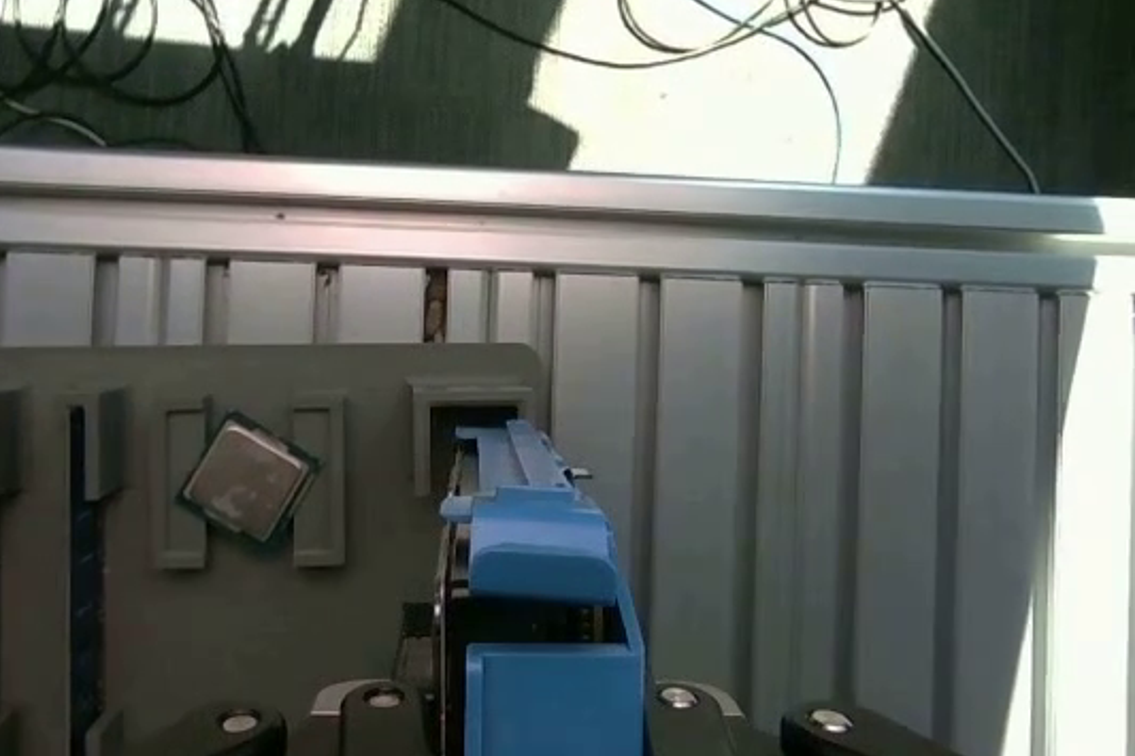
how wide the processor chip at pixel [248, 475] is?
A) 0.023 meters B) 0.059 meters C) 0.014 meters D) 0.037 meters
D
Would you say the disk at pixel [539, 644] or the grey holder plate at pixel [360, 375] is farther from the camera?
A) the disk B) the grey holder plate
B
